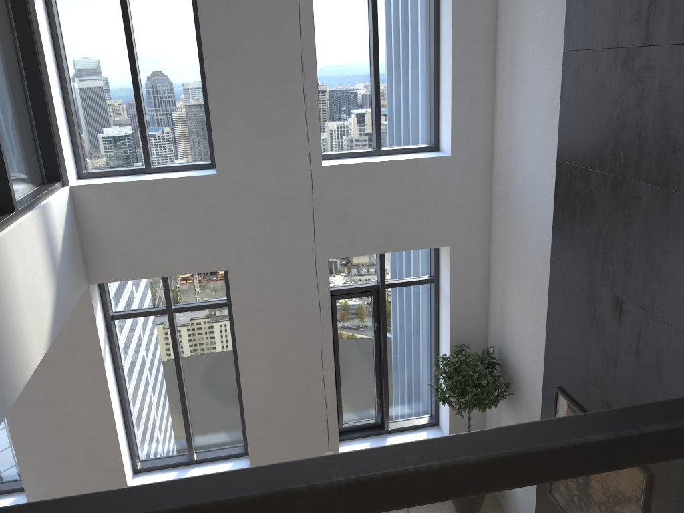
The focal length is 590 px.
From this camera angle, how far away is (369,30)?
586 cm

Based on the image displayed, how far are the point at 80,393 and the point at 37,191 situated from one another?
220 cm

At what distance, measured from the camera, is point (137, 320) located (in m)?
6.29

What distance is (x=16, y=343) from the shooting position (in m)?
3.74

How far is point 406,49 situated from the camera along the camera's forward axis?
5984 mm

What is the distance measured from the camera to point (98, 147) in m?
5.71

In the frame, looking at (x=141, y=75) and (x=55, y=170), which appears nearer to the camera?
(x=55, y=170)

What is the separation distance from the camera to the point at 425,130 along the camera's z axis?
6.27 m

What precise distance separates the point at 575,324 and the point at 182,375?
4136mm

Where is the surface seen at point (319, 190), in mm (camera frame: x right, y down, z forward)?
(-218, -640, 5765)

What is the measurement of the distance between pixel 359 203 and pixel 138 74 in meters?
2.40

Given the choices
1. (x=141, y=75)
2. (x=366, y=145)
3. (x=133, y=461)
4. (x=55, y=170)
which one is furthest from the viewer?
(x=133, y=461)

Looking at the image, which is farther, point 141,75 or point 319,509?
point 141,75

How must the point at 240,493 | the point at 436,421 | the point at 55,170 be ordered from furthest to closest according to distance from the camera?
the point at 436,421
the point at 55,170
the point at 240,493

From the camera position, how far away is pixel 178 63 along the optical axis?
5625mm

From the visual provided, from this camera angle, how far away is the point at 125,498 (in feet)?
1.97

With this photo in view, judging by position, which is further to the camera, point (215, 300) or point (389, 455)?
point (215, 300)

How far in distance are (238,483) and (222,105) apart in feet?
16.8

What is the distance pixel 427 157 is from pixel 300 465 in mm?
5448

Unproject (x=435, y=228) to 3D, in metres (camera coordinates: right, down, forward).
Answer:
(0.96, -0.29, 6.11)

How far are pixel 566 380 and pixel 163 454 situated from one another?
4.62 meters

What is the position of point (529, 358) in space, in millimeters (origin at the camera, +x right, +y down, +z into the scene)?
(1795, 976, 5674)

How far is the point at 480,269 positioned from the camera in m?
6.35
